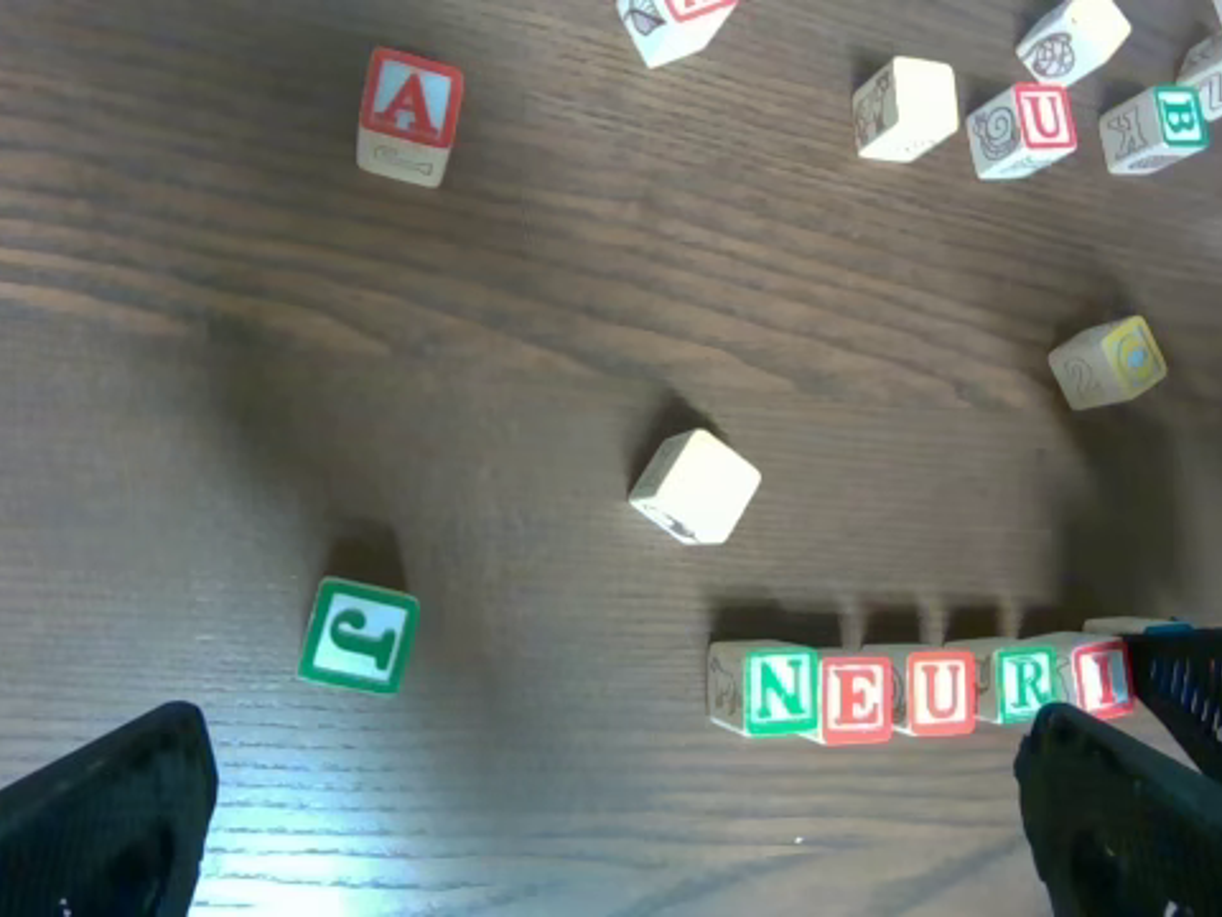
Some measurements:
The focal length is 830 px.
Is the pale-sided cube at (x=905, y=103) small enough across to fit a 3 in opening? Yes.
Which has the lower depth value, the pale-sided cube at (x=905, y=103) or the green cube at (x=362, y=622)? The green cube.
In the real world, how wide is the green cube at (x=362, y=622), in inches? 1.2 in.
